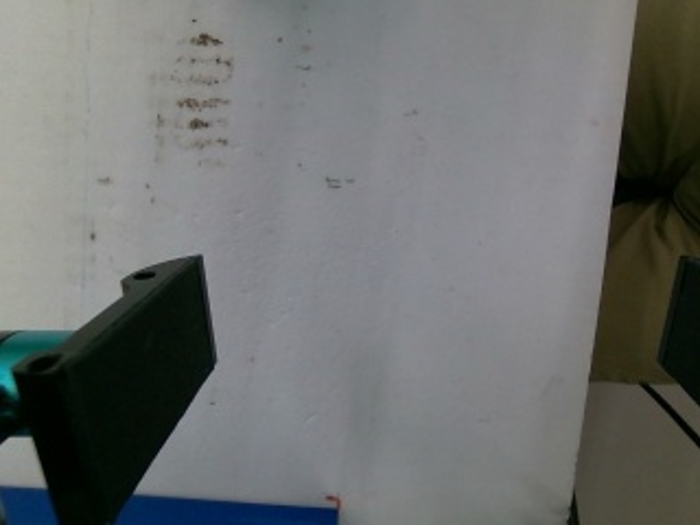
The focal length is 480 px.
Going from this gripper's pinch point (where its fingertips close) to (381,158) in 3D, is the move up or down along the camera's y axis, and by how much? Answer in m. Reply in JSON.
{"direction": "up", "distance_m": 0.066}

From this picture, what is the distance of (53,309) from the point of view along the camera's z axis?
28.0 centimetres

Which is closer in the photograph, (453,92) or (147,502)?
(453,92)

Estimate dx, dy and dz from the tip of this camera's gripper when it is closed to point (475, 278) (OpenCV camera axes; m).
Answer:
(0.053, 0.002, 0.157)

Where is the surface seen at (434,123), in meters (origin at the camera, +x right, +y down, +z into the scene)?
(0.048, -0.078, 0.262)

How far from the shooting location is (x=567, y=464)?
0.903 ft

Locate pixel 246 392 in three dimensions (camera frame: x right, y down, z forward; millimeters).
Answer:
(-59, 75, 280)

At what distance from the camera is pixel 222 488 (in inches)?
11.22

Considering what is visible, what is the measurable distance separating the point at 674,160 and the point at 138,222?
43.1cm

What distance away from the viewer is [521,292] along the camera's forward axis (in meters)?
0.268

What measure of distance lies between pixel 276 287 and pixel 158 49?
0.144 meters

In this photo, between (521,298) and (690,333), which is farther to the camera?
(521,298)

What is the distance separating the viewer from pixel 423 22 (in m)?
0.258

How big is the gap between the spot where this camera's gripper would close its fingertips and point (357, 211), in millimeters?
161

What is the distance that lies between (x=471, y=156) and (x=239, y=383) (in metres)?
0.185

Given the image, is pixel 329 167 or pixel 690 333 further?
pixel 329 167

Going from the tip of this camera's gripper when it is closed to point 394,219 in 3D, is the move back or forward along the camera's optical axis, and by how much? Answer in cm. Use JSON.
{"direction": "forward", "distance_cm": 15.6}

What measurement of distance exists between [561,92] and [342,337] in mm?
187

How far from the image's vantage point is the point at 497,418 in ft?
0.902

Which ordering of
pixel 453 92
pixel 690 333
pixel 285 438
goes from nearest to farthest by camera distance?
pixel 690 333
pixel 453 92
pixel 285 438

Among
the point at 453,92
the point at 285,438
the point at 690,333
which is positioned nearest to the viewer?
the point at 690,333

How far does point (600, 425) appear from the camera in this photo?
3.004 feet

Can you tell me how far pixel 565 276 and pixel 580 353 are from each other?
0.155ft

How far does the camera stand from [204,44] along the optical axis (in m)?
0.265

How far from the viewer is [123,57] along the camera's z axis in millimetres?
267

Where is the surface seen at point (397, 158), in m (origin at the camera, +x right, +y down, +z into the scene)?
(0.027, -0.058, 0.265)

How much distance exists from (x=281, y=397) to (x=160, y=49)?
204 millimetres
